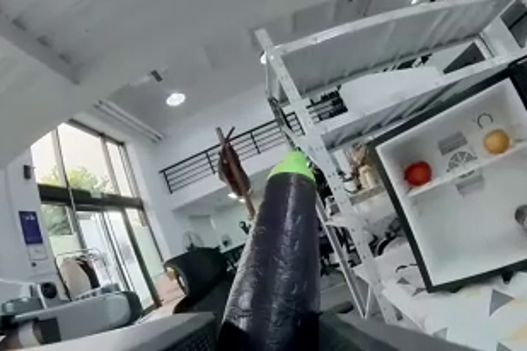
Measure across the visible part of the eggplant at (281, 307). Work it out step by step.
True size ≈ 4.0 cm
Opposite edges: (228, 302), (320, 311)
Size in the image = √((320 − 228)² + (311 − 302)²) = 92 px
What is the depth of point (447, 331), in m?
0.456
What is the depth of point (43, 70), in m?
1.322
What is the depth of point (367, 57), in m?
1.451
